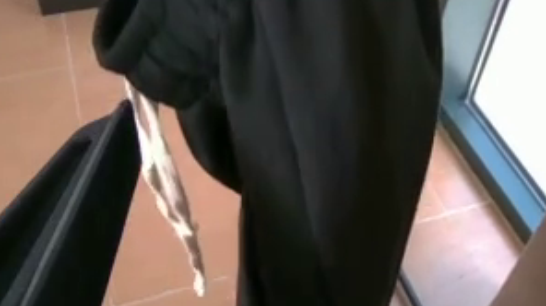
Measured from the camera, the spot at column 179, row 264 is 1.36 m away.
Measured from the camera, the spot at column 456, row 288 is 1.32 m away.
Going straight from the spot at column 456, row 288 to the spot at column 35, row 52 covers 1.34 m.
